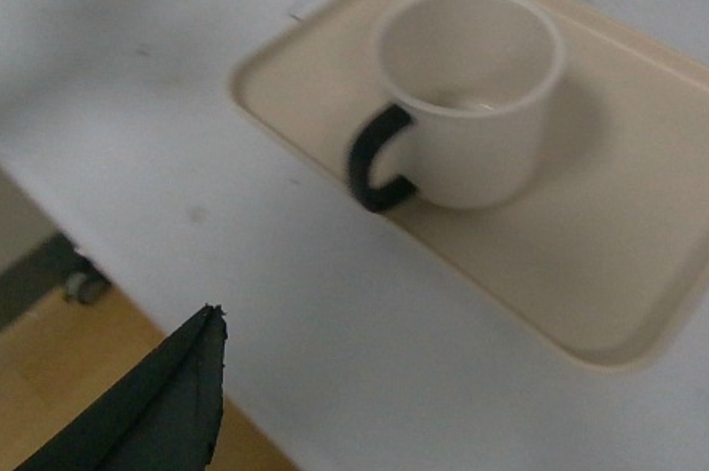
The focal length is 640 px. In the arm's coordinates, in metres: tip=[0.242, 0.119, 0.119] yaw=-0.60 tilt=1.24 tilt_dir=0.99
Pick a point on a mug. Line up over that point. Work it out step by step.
Mug: pixel (470, 95)
Where the gripper would land: below the picture
Error right in the picture ≈ 0.025 m
Error up in the picture ≈ 0.254 m
Picture right, in the arm's axes = (cos(yaw), sin(yaw)) = (cos(-0.60), sin(-0.60)) = (0.825, -0.565)
Picture up, in the arm's axes = (-sin(yaw), cos(yaw)) = (0.565, 0.825)
Move = error right * picture right + error up * picture up = 0.025 * (0.825, -0.565) + 0.254 * (0.565, 0.825) = (0.164, 0.195) m
Goal = tip + move = (0.242, 0.119) + (0.164, 0.195) = (0.406, 0.314) m
Length of the move = sqrt(0.164^2 + 0.195^2) = 0.255 m
Lined up before moving (within 0.02 m)? 0.255 >= 0.02, so no
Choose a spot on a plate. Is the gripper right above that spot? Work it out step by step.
Plate: pixel (664, 191)
Where the gripper would land: below the picture
Error right in the picture ≈ 0.133 m
Error up in the picture ≈ 0.182 m
Picture right, in the arm's axes = (cos(yaw), sin(yaw)) = (cos(-0.60), sin(-0.60)) = (0.825, -0.565)
Picture up, in the arm's axes = (-sin(yaw), cos(yaw)) = (0.565, 0.825)
Move = error right * picture right + error up * picture up = 0.133 * (0.825, -0.565) + 0.182 * (0.565, 0.825) = (0.213, 0.075) m
Goal = tip + move = (0.242, 0.119) + (0.213, 0.075) = (0.455, 0.194) m
Length of the move = sqrt(0.213^2 + 0.075^2) = 0.226 m
Lined up (within 0.02 m)? 0.226 >= 0.02, so no
